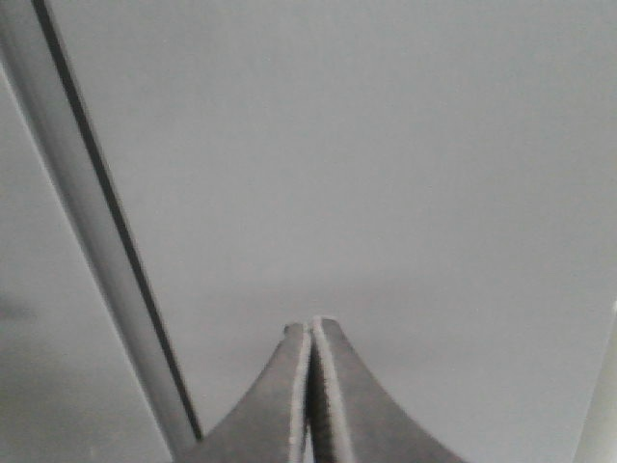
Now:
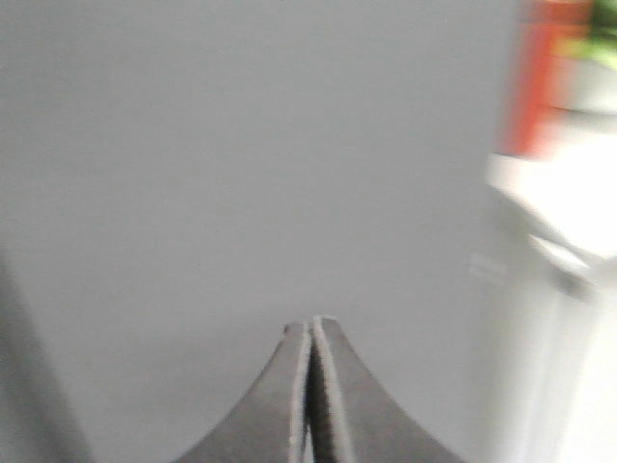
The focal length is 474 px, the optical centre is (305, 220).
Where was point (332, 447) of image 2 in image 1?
on the gripper
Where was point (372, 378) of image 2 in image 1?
on the gripper
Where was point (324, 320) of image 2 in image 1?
on the gripper
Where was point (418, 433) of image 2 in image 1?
on the gripper
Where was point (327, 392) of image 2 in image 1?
on the gripper
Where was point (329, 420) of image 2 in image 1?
on the gripper
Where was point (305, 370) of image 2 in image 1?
on the gripper
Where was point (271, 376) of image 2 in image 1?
on the gripper
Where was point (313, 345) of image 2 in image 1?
on the gripper
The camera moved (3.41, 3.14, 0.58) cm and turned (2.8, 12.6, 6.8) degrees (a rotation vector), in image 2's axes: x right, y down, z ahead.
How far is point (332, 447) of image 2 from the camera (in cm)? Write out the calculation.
Same point in image 1: it moves with the camera, so can't triangulate
Depth ≈ 6.7 cm
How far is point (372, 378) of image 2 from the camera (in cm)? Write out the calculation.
Same point in image 1: it moves with the camera, so can't triangulate
Depth ≈ 8.3 cm
